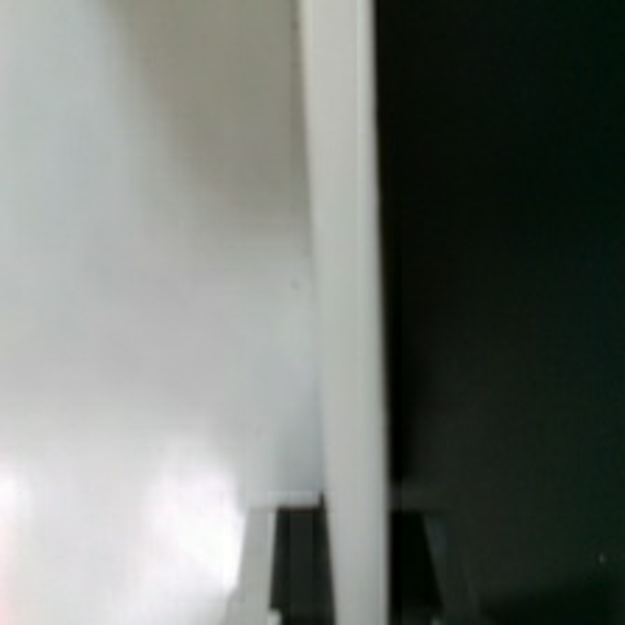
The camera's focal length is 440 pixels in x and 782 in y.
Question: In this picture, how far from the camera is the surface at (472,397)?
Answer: about 9.2 cm

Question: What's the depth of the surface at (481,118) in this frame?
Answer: about 8.1 cm

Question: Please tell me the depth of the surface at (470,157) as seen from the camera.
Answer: about 8.2 cm

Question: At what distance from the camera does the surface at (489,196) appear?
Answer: about 8.4 cm

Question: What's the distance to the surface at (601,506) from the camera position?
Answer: about 10.1 cm

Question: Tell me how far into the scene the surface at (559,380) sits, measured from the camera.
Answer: about 9.3 cm

